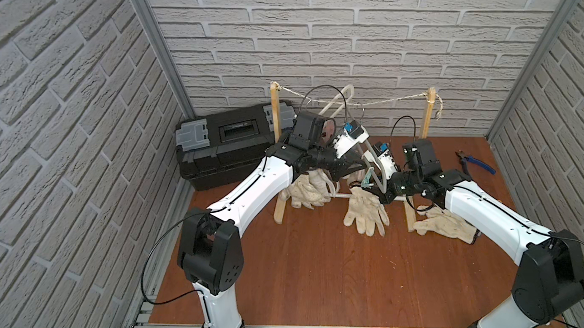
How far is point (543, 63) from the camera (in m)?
0.977
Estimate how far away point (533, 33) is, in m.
0.943
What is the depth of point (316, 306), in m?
0.822
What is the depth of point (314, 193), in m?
0.911
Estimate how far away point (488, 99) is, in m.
1.138
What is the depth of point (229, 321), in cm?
62.0
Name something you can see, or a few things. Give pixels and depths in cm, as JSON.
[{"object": "black plastic toolbox", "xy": [220, 151], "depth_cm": 95.0}]
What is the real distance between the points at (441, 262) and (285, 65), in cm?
80.3
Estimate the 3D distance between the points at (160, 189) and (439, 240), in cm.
90.9
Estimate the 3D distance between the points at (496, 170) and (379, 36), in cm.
64.7
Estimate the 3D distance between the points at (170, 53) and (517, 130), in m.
1.226
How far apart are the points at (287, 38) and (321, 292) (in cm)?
76.8
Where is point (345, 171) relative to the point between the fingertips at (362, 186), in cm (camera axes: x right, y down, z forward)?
-5.1, -4.2, -8.5
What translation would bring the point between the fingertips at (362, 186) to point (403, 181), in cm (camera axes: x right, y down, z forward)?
8.6, -2.0, -11.2
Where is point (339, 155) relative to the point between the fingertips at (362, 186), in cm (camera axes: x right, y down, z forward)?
-6.7, -8.0, -11.0
